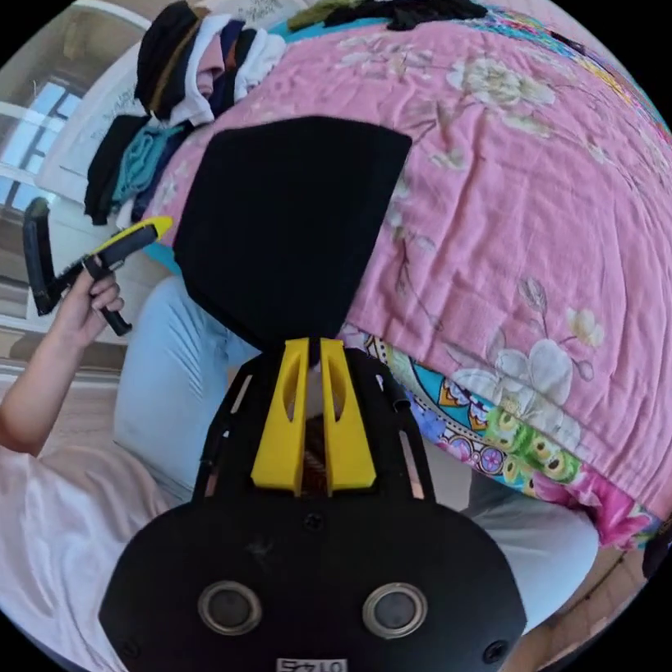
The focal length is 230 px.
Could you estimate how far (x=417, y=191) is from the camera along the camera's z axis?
16.9 cm

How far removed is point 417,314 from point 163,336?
0.336m

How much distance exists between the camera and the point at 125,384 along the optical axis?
0.228m

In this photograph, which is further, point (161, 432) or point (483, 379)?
point (161, 432)

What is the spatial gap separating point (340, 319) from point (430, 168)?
0.161 m

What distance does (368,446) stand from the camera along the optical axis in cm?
6.7

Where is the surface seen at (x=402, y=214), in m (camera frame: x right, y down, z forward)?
(0.057, -0.100, 0.173)

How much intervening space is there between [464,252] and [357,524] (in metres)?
0.176

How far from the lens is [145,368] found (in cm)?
24.6

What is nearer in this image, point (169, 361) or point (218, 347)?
point (169, 361)

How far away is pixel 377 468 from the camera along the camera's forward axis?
61 millimetres

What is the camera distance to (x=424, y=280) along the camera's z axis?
6.34 inches

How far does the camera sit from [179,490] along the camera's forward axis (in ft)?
0.583

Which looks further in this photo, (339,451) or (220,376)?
(220,376)

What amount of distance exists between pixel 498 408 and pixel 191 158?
0.644 m

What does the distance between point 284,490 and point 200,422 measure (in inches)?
10.49

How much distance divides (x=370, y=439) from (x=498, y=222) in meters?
0.182

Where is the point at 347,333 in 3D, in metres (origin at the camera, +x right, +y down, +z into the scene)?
(0.010, -0.002, 0.193)

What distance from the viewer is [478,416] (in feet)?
0.501

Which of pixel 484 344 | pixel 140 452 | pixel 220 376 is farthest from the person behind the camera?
pixel 220 376

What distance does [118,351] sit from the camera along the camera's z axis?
110.0cm

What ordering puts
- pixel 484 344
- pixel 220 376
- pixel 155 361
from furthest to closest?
pixel 220 376 → pixel 155 361 → pixel 484 344

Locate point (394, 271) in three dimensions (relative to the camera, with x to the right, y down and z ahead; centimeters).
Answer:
(4.6, -5.0, 17.1)
